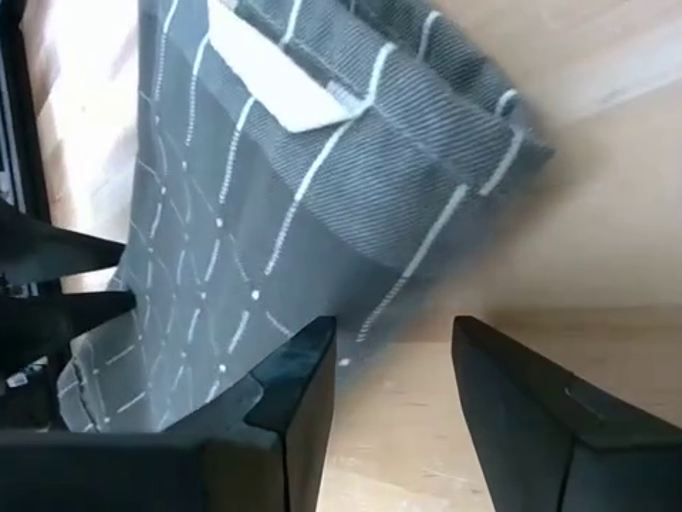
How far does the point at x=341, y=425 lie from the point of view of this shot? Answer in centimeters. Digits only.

15.6

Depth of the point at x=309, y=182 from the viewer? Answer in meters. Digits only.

0.105

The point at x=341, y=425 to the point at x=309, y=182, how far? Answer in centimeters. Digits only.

9.1

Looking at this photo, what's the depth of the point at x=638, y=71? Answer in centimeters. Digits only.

8.2

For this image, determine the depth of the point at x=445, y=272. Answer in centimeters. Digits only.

10.0

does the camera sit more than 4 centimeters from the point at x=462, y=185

yes

